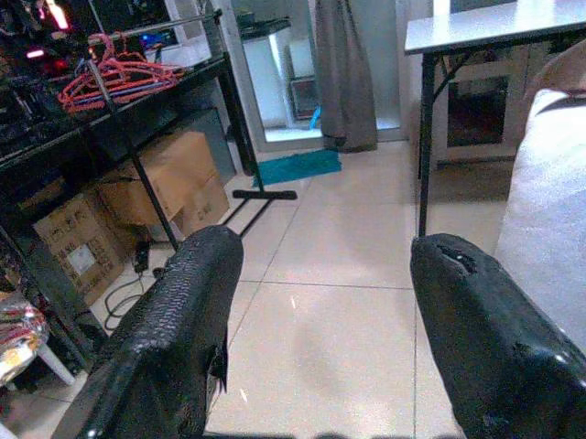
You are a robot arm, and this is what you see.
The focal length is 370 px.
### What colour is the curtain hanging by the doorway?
The curtain is grey.

### Compute the depth of the spot at pixel [472, 48] in camera coordinates. (in meters) Just the number.
0.939

### What's the z-distance of the spot at pixel [61, 375] from the camera? (in meters) Just the number.
1.089

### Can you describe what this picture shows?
It shows a room with a pale tiled floor seen between two black gripper fingers, with cardboard boxes and pink hangers on the left, a curtained doorway at the back, and a white-topped table and a pale-covered piece of furniture on the right.

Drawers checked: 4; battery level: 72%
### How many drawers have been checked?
4 drawers have been checked.

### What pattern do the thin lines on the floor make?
The thin lines divide the floor into large tiles.

### Which is closest to the camera between the rack at pixel [56, 118] and the spot at pixel [439, 356]?
spot at pixel [439, 356]

